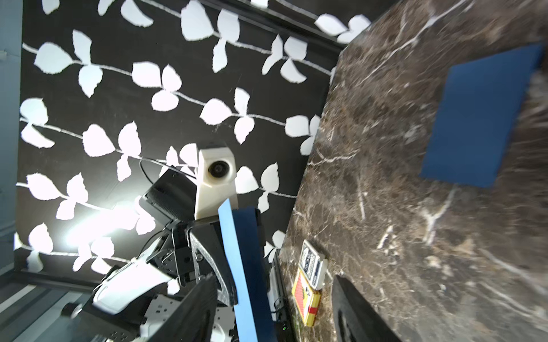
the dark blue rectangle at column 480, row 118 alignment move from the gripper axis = Right: 0.20 m, then up: 0.05 m.
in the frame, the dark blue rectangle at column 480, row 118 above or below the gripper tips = Above.
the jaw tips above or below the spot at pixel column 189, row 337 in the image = Above.
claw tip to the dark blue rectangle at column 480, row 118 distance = 0.25 m.
